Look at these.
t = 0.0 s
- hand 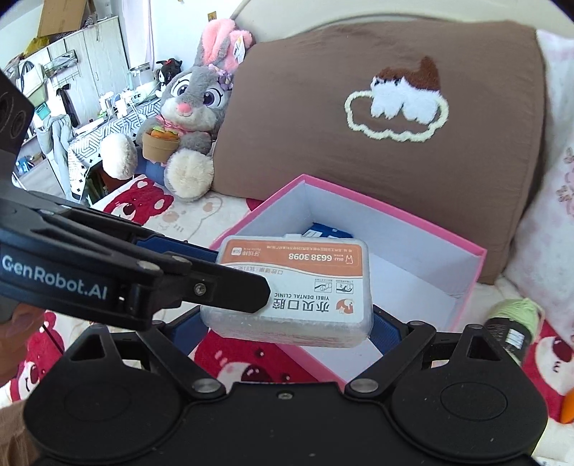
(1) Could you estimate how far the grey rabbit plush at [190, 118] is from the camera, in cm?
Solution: In this image, the depth of the grey rabbit plush at [190, 118] is roughly 55.8 centimeters.
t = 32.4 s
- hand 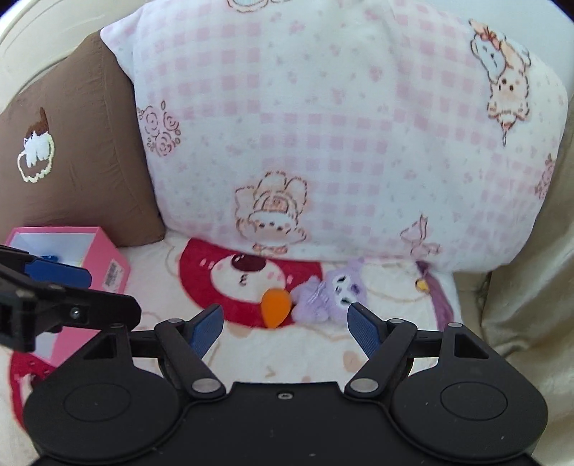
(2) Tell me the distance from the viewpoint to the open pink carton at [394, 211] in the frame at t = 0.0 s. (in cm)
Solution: From the lens, the open pink carton at [394, 211] in the frame at t = 0.0 s is about 31.1 centimeters away.
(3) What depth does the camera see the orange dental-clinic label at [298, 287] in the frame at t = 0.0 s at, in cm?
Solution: Judging by eye, the orange dental-clinic label at [298, 287] in the frame at t = 0.0 s is 12.6 centimeters from the camera.
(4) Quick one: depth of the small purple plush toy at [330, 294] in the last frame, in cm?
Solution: Along the camera's viewing axis, the small purple plush toy at [330, 294] in the last frame is 33.3 centimeters out.
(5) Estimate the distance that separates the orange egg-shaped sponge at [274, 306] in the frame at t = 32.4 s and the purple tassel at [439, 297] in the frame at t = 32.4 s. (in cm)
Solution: The straight-line distance between the orange egg-shaped sponge at [274, 306] in the frame at t = 32.4 s and the purple tassel at [439, 297] in the frame at t = 32.4 s is 24.6 centimeters.
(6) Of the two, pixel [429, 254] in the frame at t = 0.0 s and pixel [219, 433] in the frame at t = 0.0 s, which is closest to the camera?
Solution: Of pixel [219, 433] in the frame at t = 0.0 s and pixel [429, 254] in the frame at t = 0.0 s, the one nearer the lens is pixel [219, 433] in the frame at t = 0.0 s.
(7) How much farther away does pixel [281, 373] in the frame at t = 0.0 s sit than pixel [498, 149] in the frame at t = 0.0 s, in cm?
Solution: The distance from the camera to pixel [281, 373] in the frame at t = 0.0 s exceeds that to pixel [498, 149] in the frame at t = 0.0 s by 9.7 centimeters.
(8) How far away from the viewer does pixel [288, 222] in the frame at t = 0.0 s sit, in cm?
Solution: The image puts pixel [288, 222] in the frame at t = 0.0 s at a depth of 42.5 centimeters.
